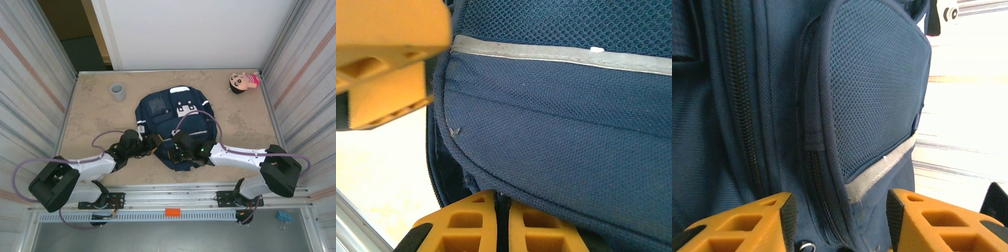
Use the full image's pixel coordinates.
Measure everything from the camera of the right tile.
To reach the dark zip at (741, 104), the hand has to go left.
